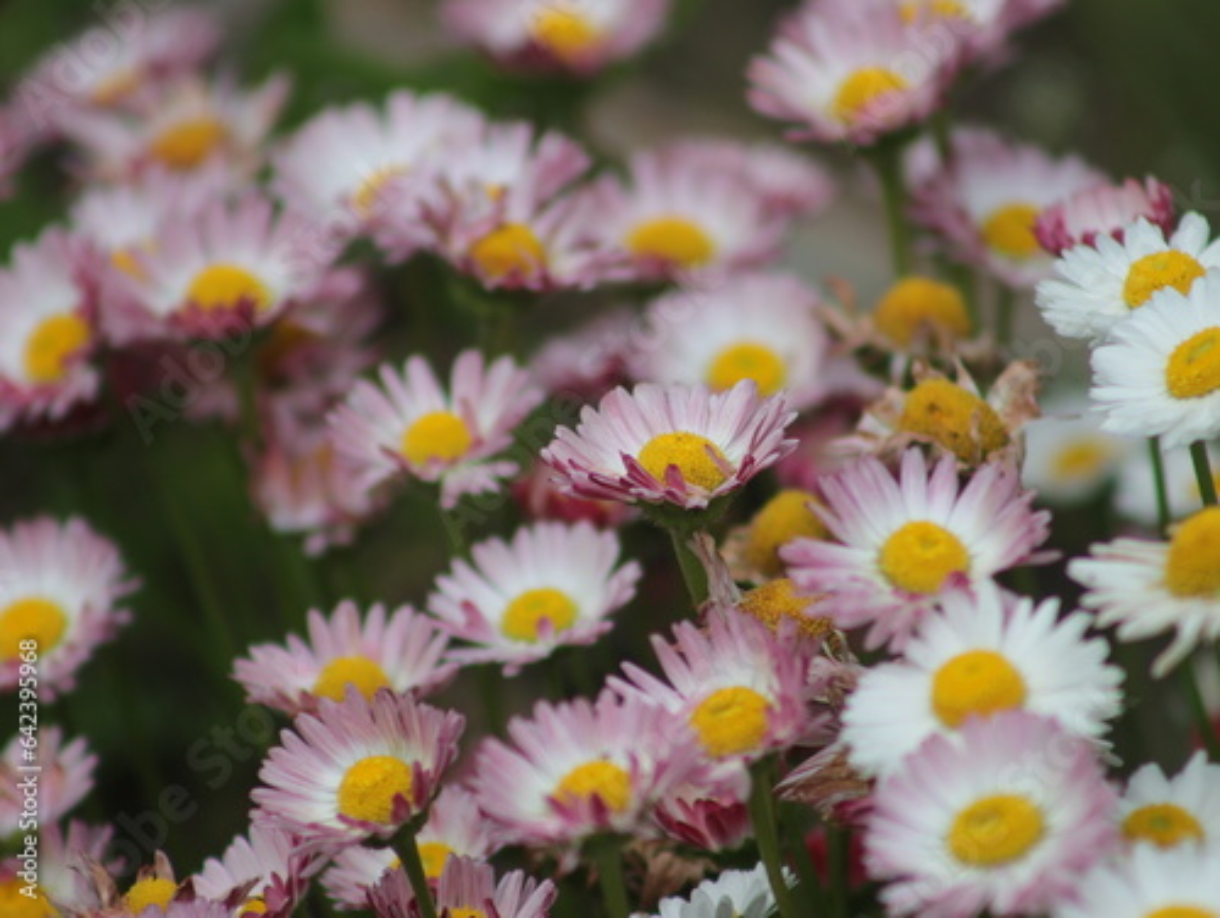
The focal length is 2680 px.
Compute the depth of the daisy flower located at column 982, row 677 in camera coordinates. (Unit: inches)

10.3 in.

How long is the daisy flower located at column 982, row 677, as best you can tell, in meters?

0.027 m.

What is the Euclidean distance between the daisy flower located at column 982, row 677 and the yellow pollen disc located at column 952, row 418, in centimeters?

5.0 cm.

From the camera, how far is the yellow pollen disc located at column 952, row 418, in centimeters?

30.5 cm.

